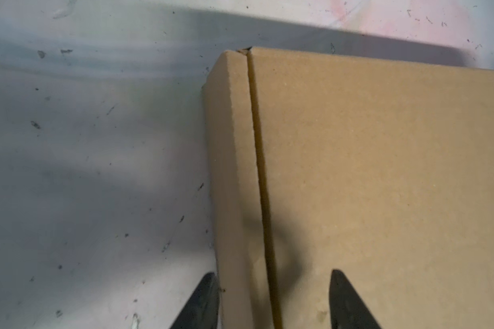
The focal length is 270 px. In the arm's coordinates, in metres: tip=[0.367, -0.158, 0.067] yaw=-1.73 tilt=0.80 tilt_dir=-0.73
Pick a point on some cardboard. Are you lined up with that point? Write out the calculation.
Cardboard: pixel (382, 170)
Spot straight below the gripper: (265, 282)
Gap right in the image ≈ 0.066 m
Gap up in the image ≈ 0.037 m
Image right, in the arm's axes = (cos(yaw), sin(yaw)) = (cos(-1.73), sin(-1.73)) = (-0.159, -0.987)
Image up, in the arm's axes = (-sin(yaw), cos(yaw)) = (0.987, -0.159)
Move = gap right · image right + gap up · image up = 0.066 · (-0.159, -0.987) + 0.037 · (0.987, -0.159) = (0.026, -0.071) m
Target = tip + move = (0.367, -0.158) + (0.026, -0.071) = (0.393, -0.229) m
Distance to move = √(0.026² + (-0.071)²) = 0.076 m
Lined up (within 0.02 m)? 0.076 ≥ 0.02, so no
